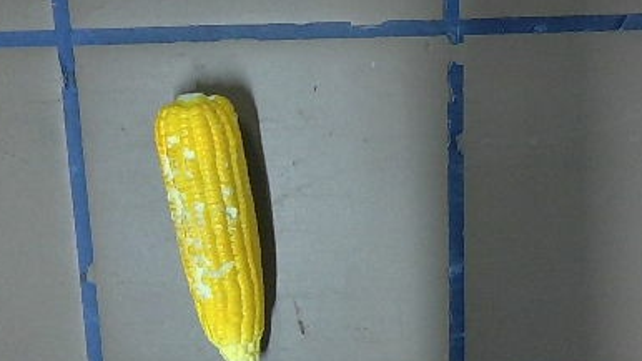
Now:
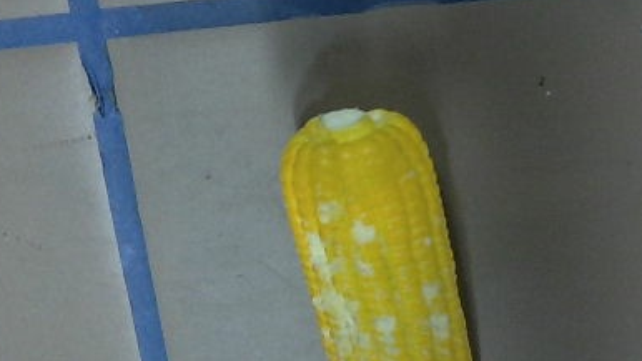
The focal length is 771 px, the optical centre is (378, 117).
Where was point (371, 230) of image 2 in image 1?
[192, 153]
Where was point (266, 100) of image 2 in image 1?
[158, 87]
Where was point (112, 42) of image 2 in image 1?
[76, 47]
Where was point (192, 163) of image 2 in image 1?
[114, 120]
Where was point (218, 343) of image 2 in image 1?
[122, 230]
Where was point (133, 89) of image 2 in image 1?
[85, 74]
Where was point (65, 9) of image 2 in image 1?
[52, 27]
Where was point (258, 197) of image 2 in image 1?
[150, 142]
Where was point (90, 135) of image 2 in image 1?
[59, 99]
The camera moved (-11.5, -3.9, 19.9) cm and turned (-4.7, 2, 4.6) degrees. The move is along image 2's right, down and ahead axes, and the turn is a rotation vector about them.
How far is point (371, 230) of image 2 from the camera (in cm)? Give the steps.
Same point in image 1: (192, 153)
Lens distortion: small
With the camera's turn undone = (192, 153) rotated by (4.7, -2, -4.6) degrees = (165, 106)
Parallax in x = 165 − 371 = -206 px
Pixels from centre = 165 − 378 = -213 px
Depth = (focal length × move right − pixels from centre × move ahead) / parallax = (771 × (-11.5) − (-213) × 19.9) / (-206) = (-8866.5 − (-4238.7)) / (-206) = -4627.8 / (-206) = 22.5 cm
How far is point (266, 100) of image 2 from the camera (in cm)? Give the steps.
Same point in image 1: (158, 87)
Lens distortion: small
With the camera's turn undone = (158, 87) rotated by (4.7, -2, -4.6) degrees = (123, 42)
Parallax in x = 123 − 266 = -143 px
Pixels from centre = 123 − 378 = -255 px
Depth = (focal length × move right − pixels from centre × move ahead) / parallax = (771 × (-11.5) − (-255) × 19.9) / (-143) = (-8866.5 − (-5074.5)) / (-143) = -3792 / (-143) = 26.5 cm
